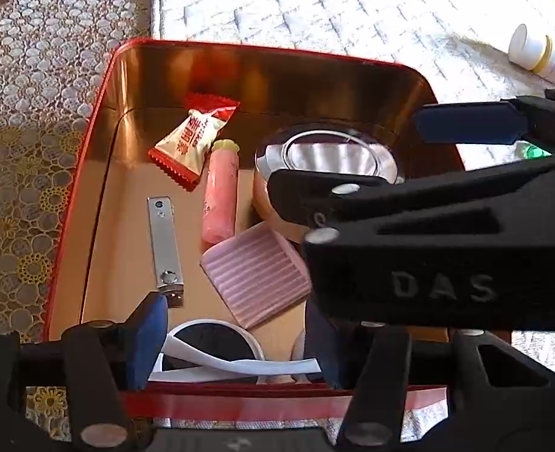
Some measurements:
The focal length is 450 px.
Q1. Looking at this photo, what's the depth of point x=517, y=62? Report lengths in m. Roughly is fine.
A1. 0.39

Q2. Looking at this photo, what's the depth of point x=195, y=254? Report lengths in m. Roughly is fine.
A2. 0.22

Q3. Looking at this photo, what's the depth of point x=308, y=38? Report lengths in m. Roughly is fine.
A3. 0.35

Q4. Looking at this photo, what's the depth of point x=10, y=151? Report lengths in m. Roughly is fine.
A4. 0.25

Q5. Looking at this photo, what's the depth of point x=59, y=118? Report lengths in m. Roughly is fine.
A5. 0.27

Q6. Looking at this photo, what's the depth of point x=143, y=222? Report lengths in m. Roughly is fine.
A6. 0.23

